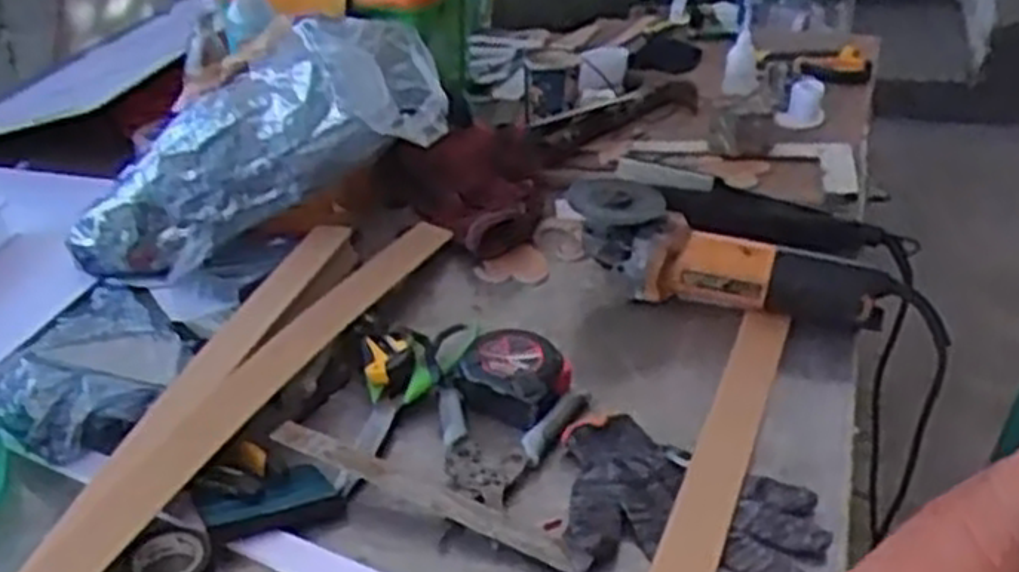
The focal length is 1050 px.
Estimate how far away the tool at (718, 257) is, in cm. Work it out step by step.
Opposite edges: (568, 203), (911, 251)
Real span across the view ≈ 32.0 cm
Apparent span = √((911 - 568)² + (251 - 203)²) = 346 px
Distance = focal length × real span / apparent span = 1050 × 32.0 / 346 = 97.1 cm
